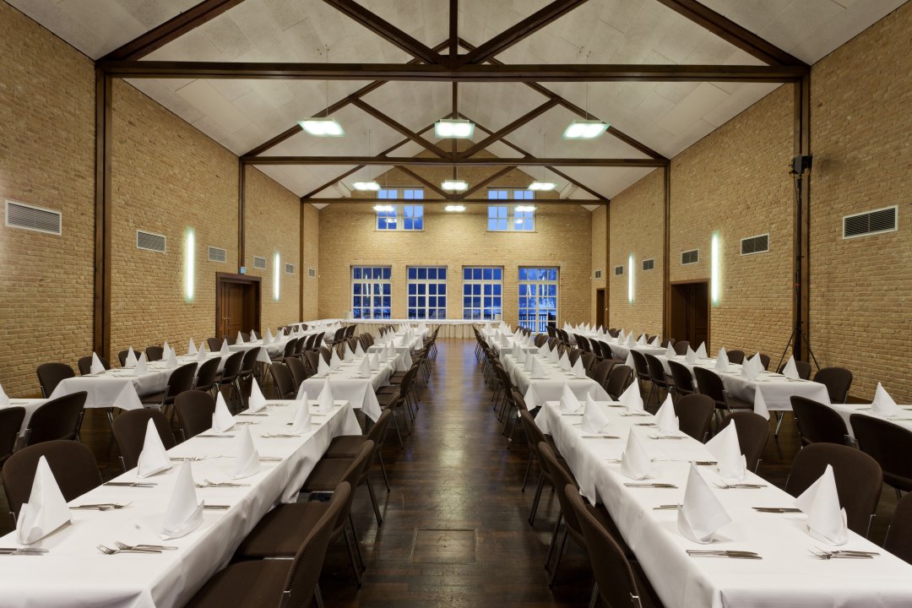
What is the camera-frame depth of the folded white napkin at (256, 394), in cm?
372.5
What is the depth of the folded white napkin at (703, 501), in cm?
175.8
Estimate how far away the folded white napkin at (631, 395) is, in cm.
382.2
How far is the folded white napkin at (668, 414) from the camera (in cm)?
315.4
